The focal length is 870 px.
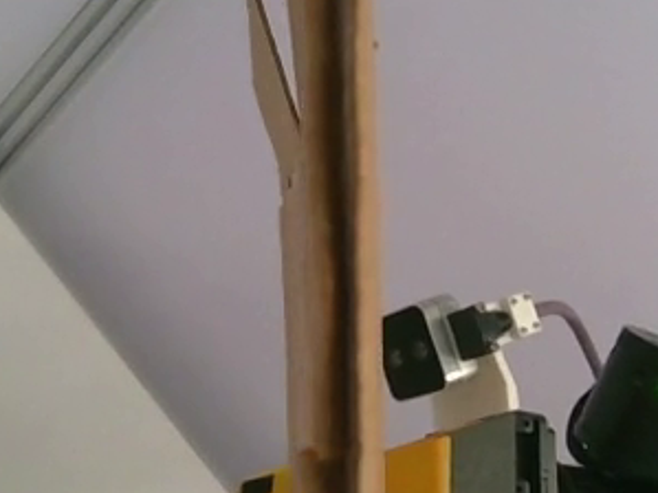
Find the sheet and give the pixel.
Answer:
[329,267]

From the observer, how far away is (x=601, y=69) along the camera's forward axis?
72.1 centimetres

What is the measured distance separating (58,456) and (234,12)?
1.382 feet

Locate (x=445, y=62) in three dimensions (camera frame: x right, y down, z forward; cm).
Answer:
(10.0, -15.5, 75.9)

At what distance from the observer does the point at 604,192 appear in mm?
728

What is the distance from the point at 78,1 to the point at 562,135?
450 mm

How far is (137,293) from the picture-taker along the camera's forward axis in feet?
2.805

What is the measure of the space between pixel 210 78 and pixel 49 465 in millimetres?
382

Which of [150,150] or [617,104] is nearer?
[617,104]

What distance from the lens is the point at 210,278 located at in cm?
83.1

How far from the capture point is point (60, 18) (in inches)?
32.41

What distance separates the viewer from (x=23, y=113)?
2.825 feet

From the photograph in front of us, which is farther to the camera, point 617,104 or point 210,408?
point 210,408

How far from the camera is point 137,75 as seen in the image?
2.752ft

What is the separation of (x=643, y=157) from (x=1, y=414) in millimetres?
541

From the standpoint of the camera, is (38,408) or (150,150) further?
(150,150)

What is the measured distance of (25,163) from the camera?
87.6 cm

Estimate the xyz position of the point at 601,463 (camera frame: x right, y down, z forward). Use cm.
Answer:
(13.0, 10.3, 39.7)
